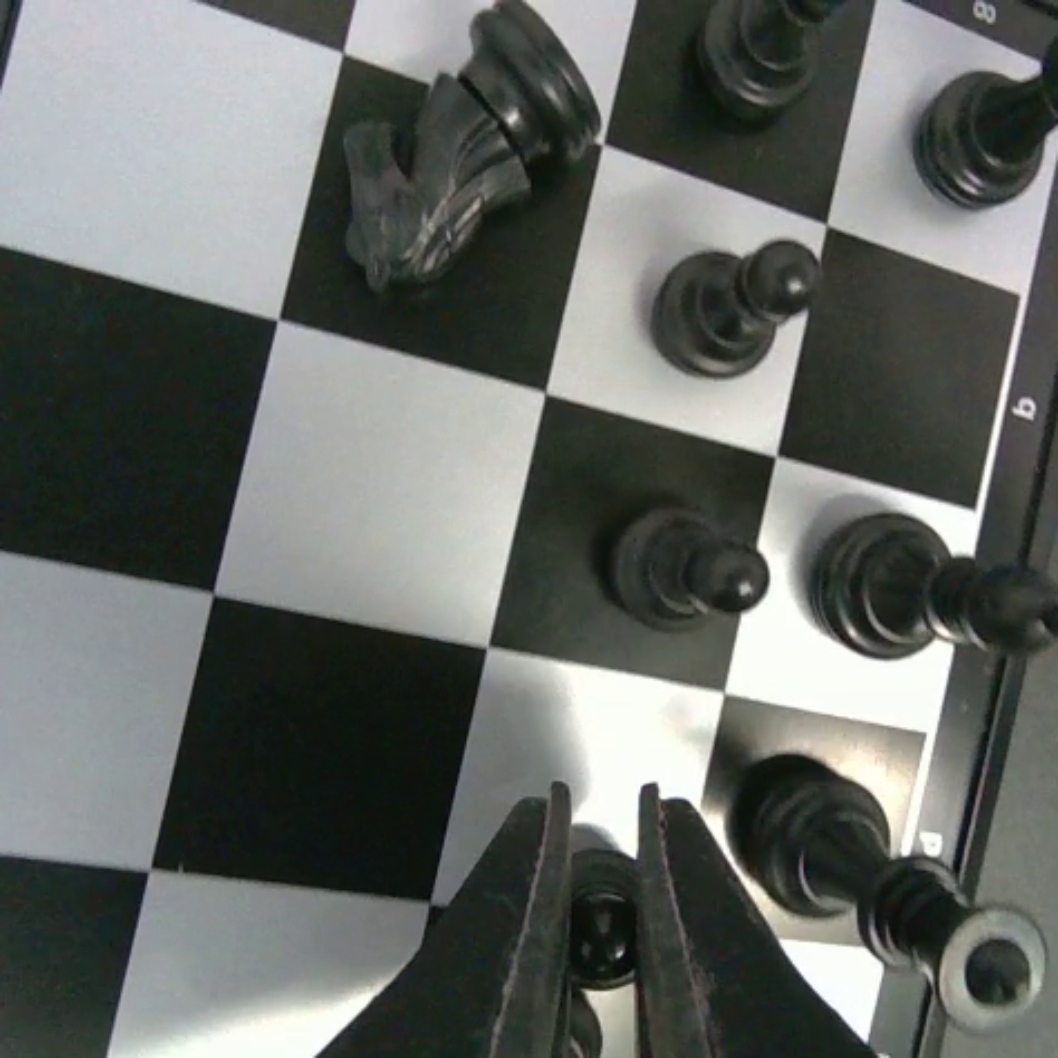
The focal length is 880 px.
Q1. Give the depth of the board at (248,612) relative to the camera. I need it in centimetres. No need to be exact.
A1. 10 cm

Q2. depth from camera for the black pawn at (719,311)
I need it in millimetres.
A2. 100 mm

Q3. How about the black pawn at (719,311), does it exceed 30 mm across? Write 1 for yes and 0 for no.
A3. 0

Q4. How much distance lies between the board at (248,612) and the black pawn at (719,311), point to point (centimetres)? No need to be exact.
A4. 6 cm

